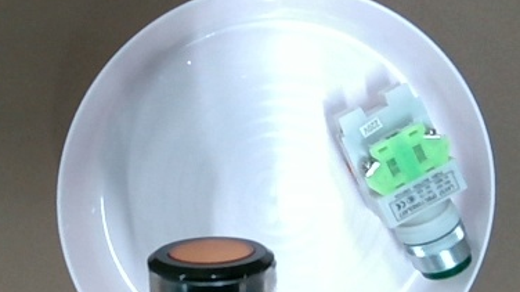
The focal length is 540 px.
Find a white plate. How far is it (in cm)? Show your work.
Pixel: (201, 130)
Edges: (68, 139), (491, 214)
Apparent size = √((491 − 68)² + (214 − 139)²) = 430 px
True size ≈ 18.2 cm
Depth = focal length × true size / apparent size = 540 × 18.2 / 430 = 22.9 cm
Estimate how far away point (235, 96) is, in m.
0.231
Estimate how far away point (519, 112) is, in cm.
24.4
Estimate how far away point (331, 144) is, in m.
0.239
